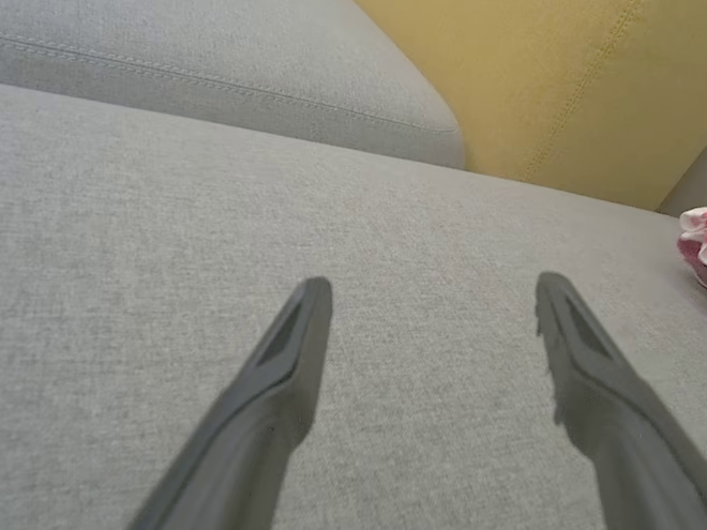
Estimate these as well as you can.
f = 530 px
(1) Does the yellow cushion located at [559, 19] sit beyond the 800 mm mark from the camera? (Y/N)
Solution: N
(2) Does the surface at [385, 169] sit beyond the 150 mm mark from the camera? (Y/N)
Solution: Y
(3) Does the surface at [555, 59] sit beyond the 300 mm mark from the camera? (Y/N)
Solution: Y
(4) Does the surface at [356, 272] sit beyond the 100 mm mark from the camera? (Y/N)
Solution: Y
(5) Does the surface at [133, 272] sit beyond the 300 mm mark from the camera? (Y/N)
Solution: N
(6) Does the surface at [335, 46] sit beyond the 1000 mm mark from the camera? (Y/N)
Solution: N
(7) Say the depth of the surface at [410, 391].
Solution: roughly 179 mm
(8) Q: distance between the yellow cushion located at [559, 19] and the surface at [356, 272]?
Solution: roughly 481 mm
